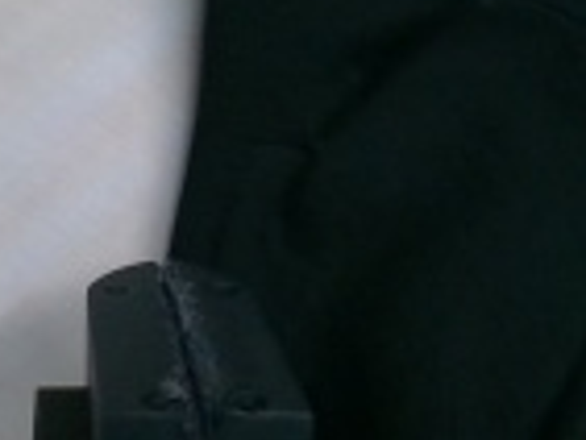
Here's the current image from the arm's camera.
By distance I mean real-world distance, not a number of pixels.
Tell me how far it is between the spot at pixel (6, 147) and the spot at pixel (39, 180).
~0.7 cm.
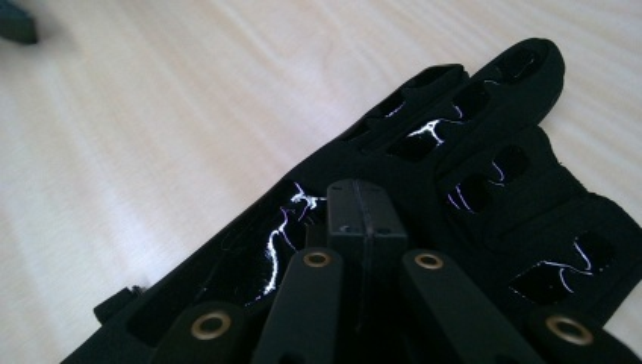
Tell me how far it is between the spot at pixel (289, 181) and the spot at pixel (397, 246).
~4.1 cm.
